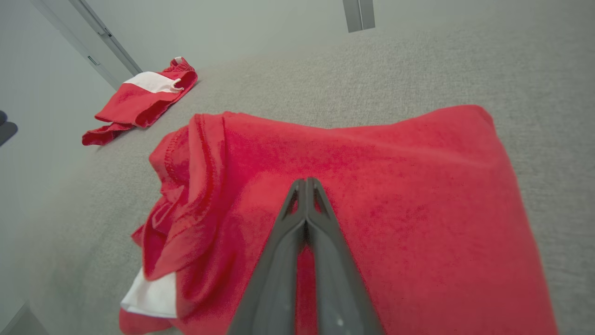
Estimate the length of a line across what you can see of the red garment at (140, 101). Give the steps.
Real size: about 22.8 cm
Edges: (94, 144), (185, 60)
Size in the image = sqrt((185 - 94)^2 + (144 - 60)^2) = 124 px
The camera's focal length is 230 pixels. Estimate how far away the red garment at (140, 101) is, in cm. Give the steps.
Depth = focal length * real size / size in the image = 230 * 22.8 / 124 = 42.3 cm
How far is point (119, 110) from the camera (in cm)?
38.1
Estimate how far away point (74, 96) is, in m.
0.704
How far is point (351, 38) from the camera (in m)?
0.318
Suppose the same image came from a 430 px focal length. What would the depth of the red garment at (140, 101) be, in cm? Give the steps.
Depth = focal length * real size / size in the image = 430 * 22.8 / 124 = 79.1 cm
